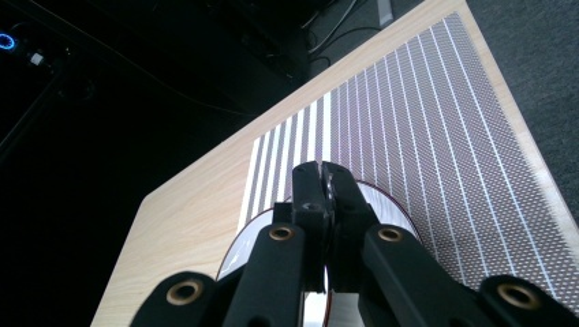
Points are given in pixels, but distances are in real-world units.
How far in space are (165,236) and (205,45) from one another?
119.0 cm

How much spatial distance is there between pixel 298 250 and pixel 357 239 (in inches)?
0.74

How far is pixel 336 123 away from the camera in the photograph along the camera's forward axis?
33.4 centimetres

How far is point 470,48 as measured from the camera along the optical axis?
24.9 centimetres

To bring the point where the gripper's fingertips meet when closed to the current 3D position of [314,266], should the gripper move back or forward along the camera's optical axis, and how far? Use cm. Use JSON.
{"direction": "back", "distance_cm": 3.2}

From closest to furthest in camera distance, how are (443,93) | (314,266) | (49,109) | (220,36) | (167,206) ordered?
(314,266)
(443,93)
(167,206)
(49,109)
(220,36)

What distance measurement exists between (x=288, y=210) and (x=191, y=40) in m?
1.555

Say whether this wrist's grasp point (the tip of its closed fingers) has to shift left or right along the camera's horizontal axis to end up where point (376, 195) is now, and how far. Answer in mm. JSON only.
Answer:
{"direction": "right", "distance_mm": 54}

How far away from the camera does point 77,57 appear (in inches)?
51.89

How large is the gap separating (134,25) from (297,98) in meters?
1.256

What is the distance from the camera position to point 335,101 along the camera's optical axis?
14.02 inches

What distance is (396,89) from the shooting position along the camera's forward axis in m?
0.290

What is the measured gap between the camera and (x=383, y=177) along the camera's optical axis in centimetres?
25.2

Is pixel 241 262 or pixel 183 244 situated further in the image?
pixel 183 244

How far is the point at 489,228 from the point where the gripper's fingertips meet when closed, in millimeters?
133

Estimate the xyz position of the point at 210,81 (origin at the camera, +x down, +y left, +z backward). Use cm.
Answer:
(-43.0, 40.6, -154.5)

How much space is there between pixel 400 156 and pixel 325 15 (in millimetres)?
2194

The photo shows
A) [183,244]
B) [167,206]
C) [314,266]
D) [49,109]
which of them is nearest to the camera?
[314,266]

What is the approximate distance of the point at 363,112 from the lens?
12.15 inches

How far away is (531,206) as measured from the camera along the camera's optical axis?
16.7 centimetres

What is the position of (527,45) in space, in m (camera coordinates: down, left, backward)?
(-0.372, -0.752, -0.928)

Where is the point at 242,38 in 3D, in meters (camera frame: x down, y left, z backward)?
(-0.706, 0.264, -1.675)

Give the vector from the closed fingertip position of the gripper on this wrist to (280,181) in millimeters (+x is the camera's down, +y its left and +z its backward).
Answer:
(16, 19, -249)

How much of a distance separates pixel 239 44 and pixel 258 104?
1.102 feet

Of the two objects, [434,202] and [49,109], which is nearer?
[434,202]

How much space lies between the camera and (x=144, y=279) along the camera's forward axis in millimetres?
529

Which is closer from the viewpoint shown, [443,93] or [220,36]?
[443,93]
